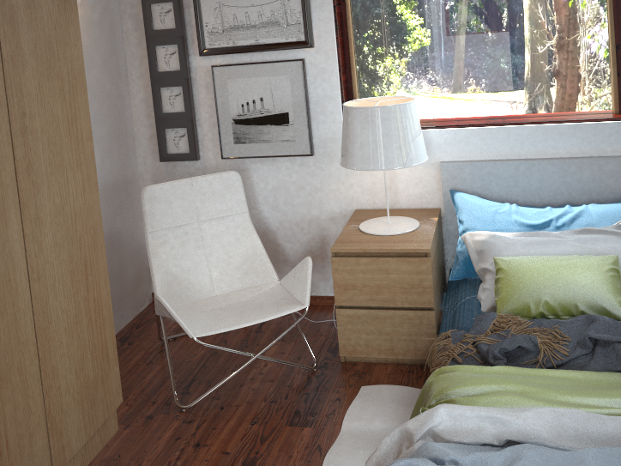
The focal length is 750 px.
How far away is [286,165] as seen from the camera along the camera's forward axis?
3933mm

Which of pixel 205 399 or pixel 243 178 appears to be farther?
pixel 243 178

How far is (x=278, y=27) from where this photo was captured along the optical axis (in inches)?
145

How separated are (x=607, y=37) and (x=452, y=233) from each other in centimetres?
120

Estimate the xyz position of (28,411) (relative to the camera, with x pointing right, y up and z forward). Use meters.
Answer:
(-0.81, -0.50, 2.29)

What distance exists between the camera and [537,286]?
2956mm

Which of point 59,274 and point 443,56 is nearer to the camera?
point 59,274

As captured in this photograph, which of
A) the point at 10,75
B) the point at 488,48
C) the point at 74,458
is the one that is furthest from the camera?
the point at 488,48

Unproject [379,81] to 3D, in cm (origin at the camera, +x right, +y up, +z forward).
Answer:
(36, 77, 382)

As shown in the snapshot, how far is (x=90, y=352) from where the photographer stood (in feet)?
8.54

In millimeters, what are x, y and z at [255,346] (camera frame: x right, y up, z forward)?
(-263, -518, 3713)

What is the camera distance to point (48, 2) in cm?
226

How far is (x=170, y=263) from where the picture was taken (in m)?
3.52

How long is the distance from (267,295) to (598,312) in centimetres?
138

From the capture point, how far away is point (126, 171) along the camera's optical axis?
4.01 m

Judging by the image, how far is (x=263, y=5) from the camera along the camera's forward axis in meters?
3.66

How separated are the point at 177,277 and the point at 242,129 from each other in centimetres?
86

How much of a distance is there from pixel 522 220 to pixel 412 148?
1.91ft

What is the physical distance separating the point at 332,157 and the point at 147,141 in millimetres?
1037

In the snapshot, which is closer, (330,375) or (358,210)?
(330,375)

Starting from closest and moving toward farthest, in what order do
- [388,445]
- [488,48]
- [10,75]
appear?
[10,75]
[388,445]
[488,48]

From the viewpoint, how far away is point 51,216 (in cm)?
234

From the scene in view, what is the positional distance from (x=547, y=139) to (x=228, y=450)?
6.49 ft
